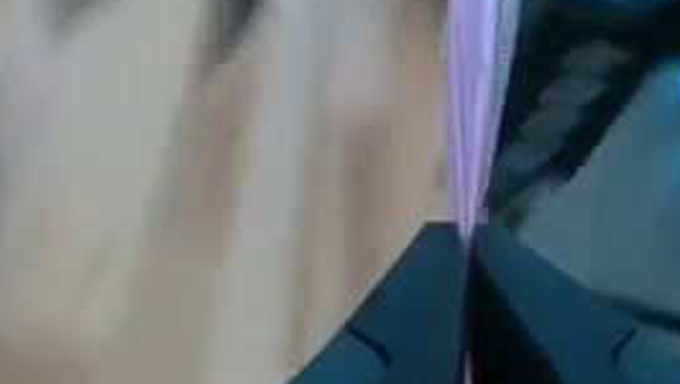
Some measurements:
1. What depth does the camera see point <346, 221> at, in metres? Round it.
Point <346, 221> sits about 0.45 m away.
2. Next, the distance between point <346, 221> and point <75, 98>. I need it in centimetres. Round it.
Looks like 16 cm.
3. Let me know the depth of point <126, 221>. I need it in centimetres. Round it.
I'd estimate 40 cm.
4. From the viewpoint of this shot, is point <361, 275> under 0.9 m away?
yes
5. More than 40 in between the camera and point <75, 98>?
no
